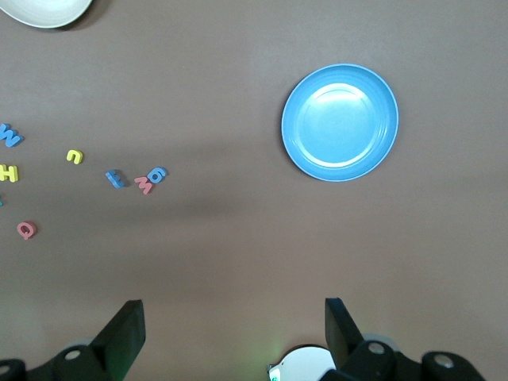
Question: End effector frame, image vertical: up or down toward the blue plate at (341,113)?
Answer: Move the hand up.

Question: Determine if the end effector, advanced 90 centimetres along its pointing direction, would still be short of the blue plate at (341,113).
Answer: No.

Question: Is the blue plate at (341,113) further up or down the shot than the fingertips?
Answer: The blue plate at (341,113) is further up in the shot.

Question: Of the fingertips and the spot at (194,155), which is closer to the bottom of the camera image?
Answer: The fingertips are closer to the bottom edge than the spot at (194,155).

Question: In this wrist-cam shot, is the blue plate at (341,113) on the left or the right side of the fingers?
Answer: Going by the photo, right.

